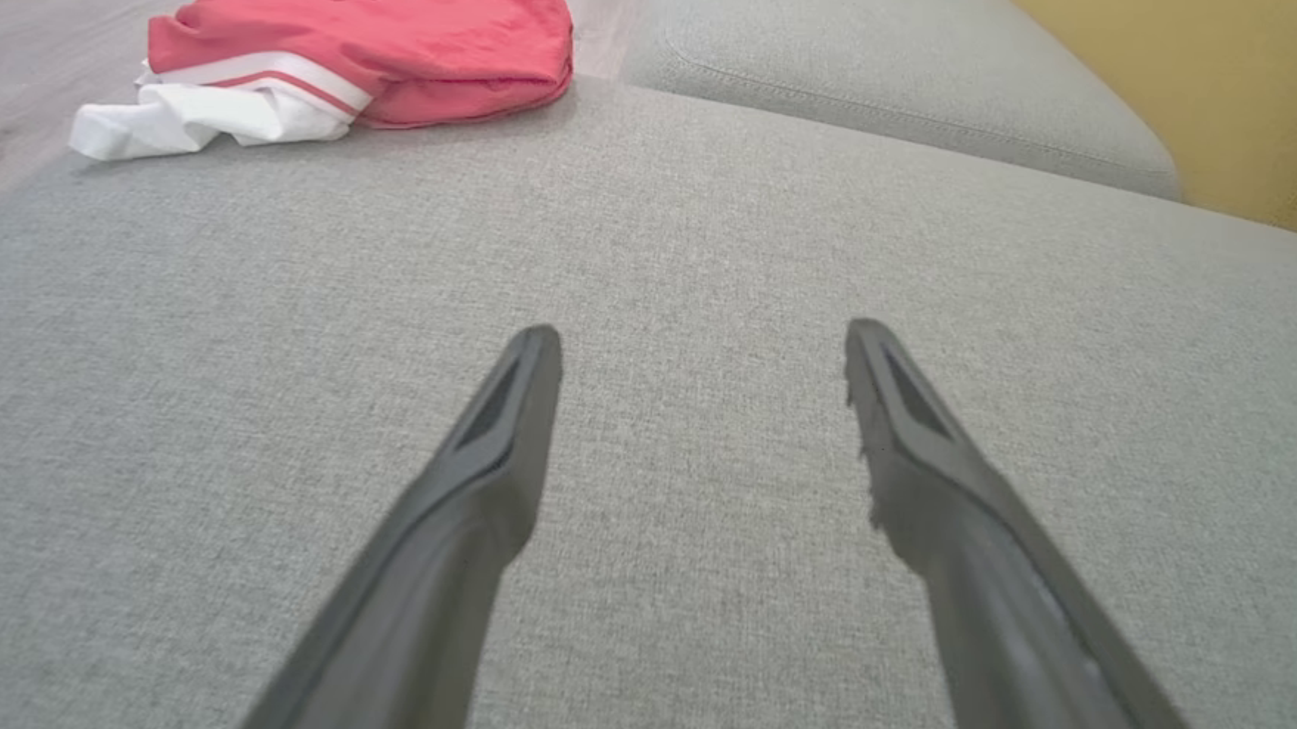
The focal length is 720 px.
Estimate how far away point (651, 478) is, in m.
0.22
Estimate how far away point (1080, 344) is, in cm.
31.0
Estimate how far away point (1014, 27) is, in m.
0.89
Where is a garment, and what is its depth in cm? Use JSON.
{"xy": [322, 46], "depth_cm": 31.8}
